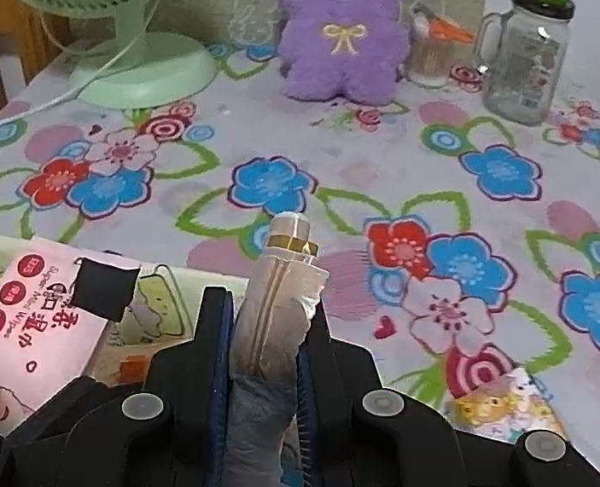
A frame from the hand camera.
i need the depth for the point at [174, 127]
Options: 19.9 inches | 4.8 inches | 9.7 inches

19.9 inches

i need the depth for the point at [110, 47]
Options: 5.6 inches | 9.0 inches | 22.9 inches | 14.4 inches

22.9 inches

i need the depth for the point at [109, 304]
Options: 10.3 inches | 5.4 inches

5.4 inches

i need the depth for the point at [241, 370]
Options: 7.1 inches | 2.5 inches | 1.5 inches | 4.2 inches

4.2 inches

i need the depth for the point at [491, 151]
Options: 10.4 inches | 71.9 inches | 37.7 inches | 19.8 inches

19.8 inches

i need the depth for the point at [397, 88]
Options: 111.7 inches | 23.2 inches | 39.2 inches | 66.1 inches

23.2 inches

